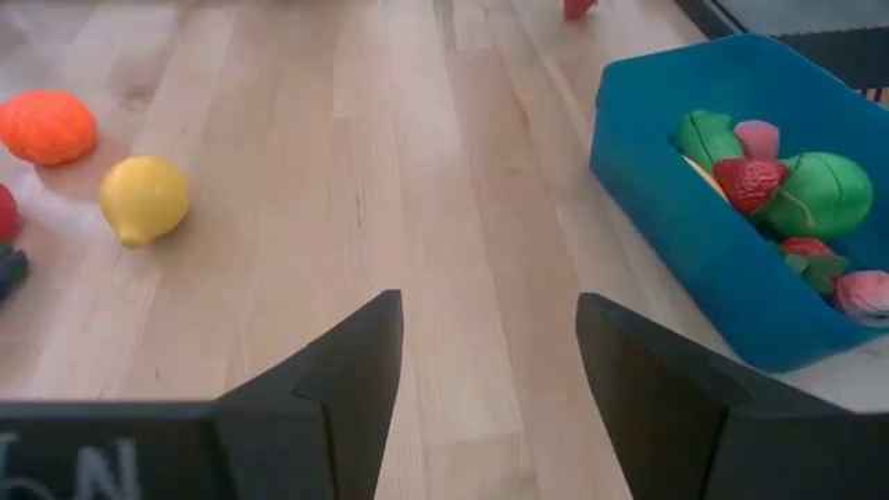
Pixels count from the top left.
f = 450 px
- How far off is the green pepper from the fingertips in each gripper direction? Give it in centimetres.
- About 19 centimeters right, 0 centimeters up and 13 centimeters forward.
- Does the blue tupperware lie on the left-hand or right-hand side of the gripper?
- Right, no doubt.
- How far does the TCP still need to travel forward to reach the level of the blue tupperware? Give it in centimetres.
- Around 12 centimeters forward.
